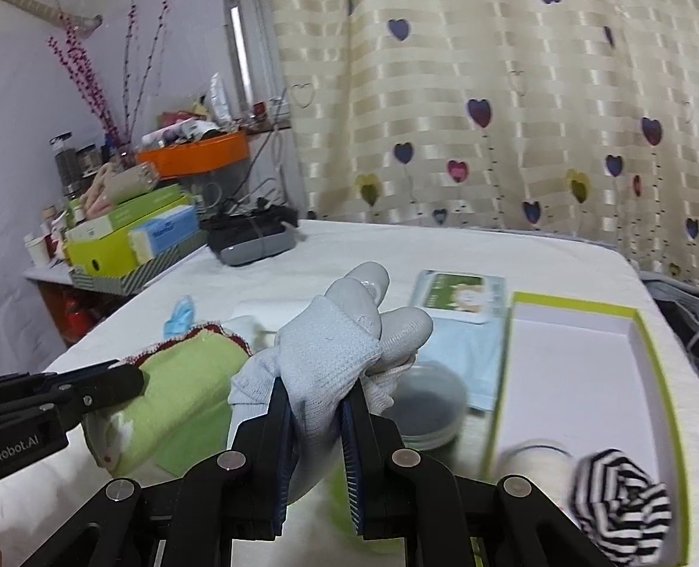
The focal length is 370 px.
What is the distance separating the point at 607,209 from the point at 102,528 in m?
0.880

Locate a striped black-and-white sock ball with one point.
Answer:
(623, 505)

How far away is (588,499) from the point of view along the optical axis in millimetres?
156

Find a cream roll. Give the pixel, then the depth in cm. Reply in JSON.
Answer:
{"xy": [534, 460], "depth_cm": 16.9}

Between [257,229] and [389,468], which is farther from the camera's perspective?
[257,229]

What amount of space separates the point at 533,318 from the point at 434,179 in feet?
1.515

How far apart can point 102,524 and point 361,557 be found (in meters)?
0.182

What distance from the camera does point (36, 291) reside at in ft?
2.841

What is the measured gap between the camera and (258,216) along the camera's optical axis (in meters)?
0.590

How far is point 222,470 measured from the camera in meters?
0.070

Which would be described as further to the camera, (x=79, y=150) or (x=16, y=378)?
(x=79, y=150)

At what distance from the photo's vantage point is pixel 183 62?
83.8cm

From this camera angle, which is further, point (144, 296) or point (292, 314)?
point (144, 296)

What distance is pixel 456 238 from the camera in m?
0.575

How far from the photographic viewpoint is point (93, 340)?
0.411m

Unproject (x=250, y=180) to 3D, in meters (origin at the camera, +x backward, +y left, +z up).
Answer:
(-0.965, 0.271, 0.292)

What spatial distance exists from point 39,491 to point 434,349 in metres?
0.366

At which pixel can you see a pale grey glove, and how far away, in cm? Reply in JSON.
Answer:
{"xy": [334, 345], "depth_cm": 11.2}

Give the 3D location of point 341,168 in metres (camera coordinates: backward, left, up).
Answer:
(-0.751, 0.013, 0.246)

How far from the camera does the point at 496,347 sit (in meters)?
0.255
